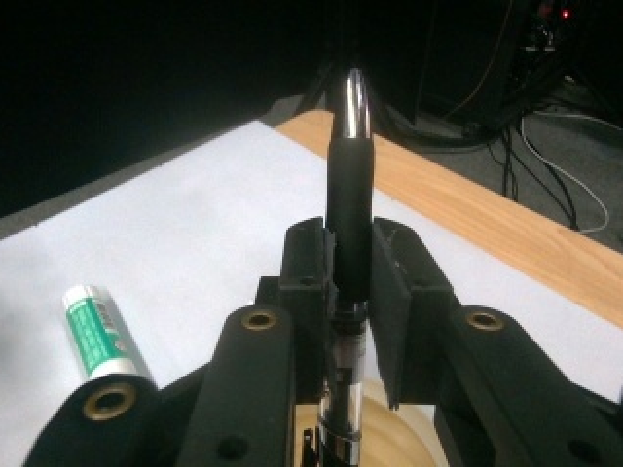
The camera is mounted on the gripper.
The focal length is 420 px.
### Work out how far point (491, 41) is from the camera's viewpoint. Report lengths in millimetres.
1213

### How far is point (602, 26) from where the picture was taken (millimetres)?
1492

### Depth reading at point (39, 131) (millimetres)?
861

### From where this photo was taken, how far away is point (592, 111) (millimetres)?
1660

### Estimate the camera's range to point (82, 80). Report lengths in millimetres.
865

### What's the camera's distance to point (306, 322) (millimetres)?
72

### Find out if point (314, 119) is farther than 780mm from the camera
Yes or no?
no

